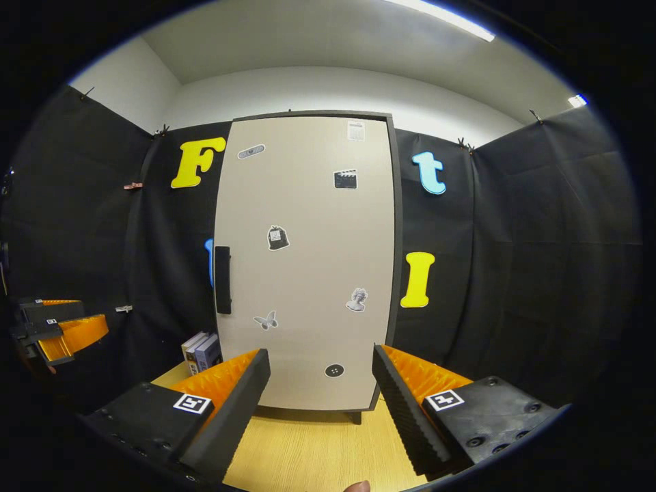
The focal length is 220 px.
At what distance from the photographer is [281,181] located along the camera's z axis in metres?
0.420

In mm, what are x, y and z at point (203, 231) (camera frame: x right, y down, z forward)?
(-559, -79, 873)

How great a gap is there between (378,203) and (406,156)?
0.805 metres

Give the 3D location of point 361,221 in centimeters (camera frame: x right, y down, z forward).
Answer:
(6.5, -5.2, 41.1)

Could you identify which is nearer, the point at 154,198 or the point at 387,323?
the point at 387,323

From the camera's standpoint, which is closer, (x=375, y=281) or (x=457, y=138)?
(x=375, y=281)

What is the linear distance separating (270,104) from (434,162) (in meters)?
1.049

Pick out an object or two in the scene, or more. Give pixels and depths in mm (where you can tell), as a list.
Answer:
- door [305,260]: 415 mm
- table [315,455]

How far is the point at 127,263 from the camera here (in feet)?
2.423

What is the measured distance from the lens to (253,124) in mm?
426

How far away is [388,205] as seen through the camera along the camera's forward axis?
0.410 metres

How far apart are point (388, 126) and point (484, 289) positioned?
94.1 cm

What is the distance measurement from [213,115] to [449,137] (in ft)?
4.724

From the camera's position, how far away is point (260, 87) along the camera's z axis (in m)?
1.039

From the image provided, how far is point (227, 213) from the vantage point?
42.2cm

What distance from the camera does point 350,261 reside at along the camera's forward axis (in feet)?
1.349

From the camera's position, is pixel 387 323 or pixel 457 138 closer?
pixel 387 323

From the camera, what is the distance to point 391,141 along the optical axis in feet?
1.358
